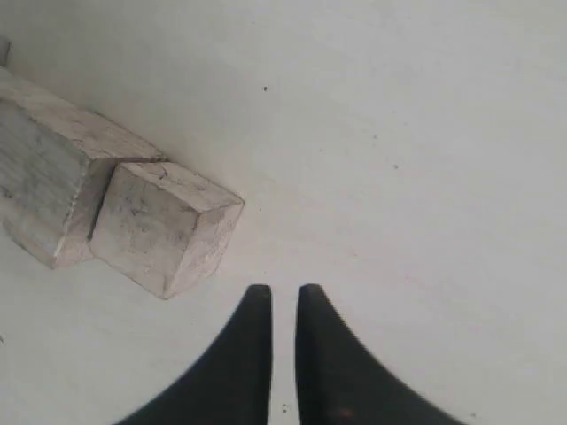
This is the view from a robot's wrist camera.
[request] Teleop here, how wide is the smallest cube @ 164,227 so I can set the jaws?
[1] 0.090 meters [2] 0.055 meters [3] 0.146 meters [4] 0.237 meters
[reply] 2
